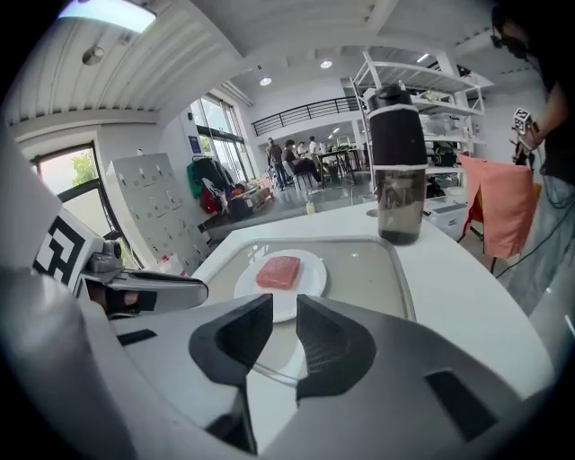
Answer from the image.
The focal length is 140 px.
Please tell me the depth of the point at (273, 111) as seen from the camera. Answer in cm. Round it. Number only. 474
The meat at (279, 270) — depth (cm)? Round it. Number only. 21
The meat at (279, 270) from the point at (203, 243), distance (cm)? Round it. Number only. 235
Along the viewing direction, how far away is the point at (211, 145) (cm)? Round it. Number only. 333
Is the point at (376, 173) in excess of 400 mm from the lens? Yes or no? No
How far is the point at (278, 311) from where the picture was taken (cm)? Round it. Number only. 17
